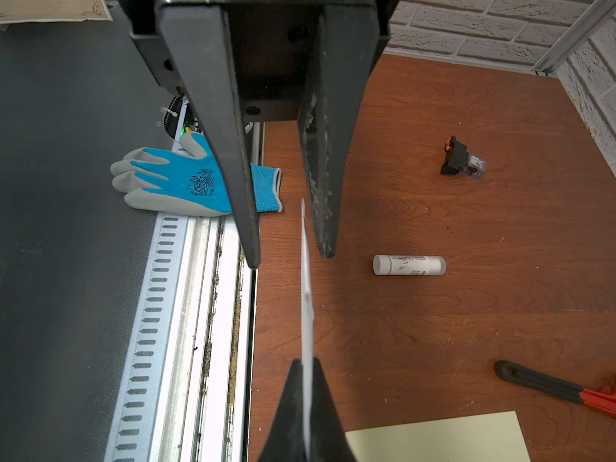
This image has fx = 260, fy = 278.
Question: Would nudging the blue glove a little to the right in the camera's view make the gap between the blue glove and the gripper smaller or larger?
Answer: smaller

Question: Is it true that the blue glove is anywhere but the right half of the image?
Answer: yes

